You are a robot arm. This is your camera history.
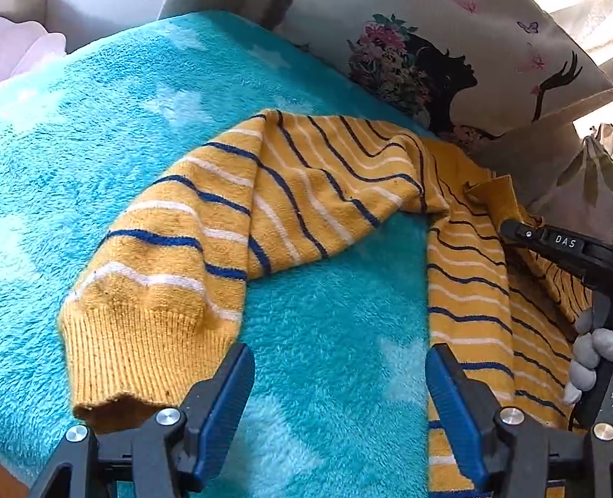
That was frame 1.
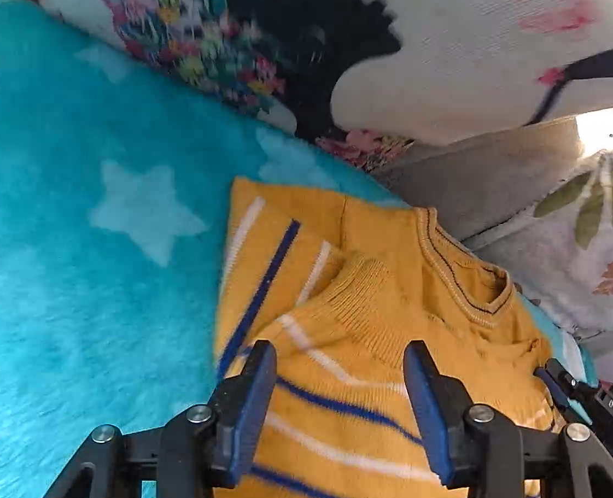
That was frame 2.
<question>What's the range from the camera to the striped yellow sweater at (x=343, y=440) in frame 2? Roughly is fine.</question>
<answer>Roughly 12 cm.</answer>
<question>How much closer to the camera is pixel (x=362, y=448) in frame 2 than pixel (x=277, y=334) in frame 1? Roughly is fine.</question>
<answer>4 cm.</answer>
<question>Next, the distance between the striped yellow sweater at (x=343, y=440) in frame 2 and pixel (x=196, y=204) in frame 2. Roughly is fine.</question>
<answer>Roughly 13 cm.</answer>
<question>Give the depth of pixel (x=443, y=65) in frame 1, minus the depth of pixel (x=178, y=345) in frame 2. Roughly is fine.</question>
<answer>19 cm.</answer>
